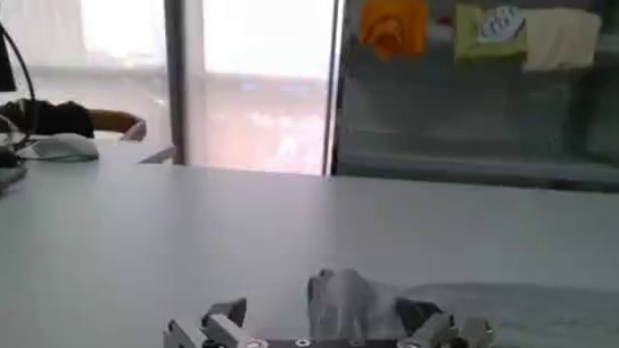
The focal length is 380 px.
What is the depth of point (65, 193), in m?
0.469
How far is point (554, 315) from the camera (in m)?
0.263
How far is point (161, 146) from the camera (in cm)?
76.4
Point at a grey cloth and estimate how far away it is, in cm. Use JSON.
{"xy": [578, 338], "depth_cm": 23.6}
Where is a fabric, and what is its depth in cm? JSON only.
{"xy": [563, 30], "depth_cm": 100.3}
